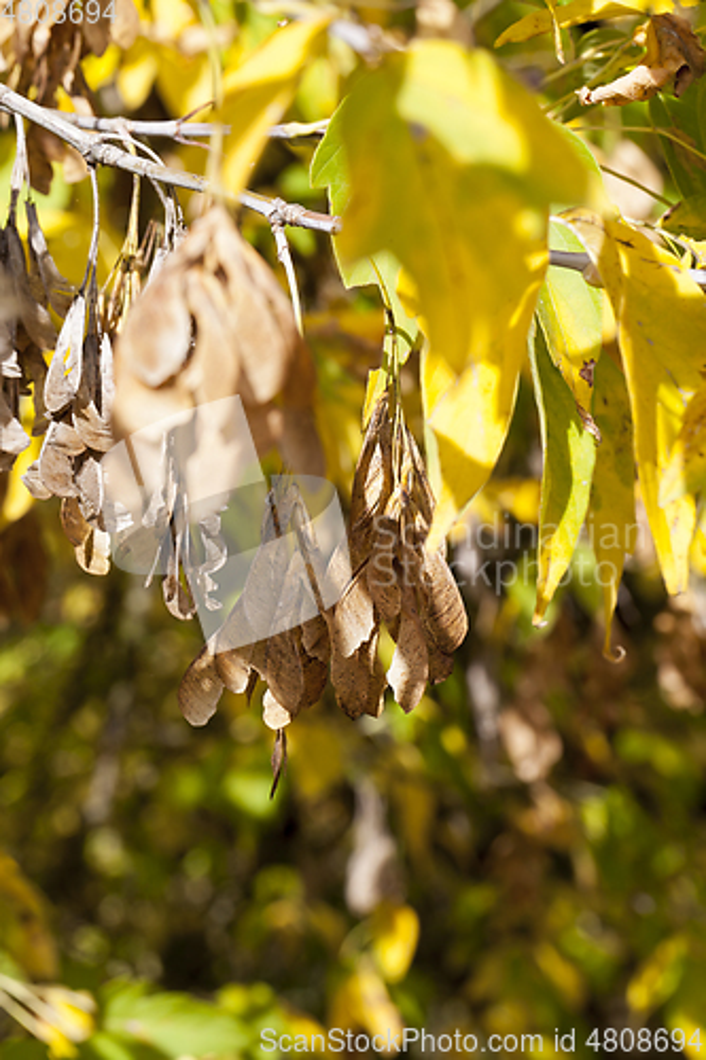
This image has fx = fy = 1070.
For my lab report, what is the width of the yellow leaf at (456,236)?
I'd say 5.0 cm.

Please estimate the real-world length of the dried seed pod at (66,359), taking its longest visible dimension.
It's 3.2 cm long.

I'm curious how long the yellow leaf at (456,236) is.
It's about 9.7 cm long.

How far away from the viewer does the yellow leaf at (456,236) sit?
20.7 cm or so.

